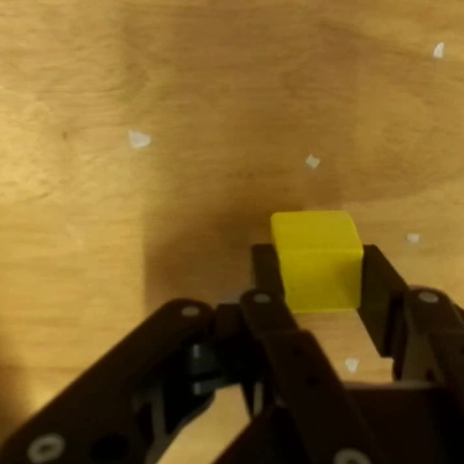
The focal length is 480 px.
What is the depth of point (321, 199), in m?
0.179
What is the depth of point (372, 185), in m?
0.180
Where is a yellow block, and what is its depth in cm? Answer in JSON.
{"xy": [317, 242], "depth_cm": 15.7}
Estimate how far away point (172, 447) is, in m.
0.200
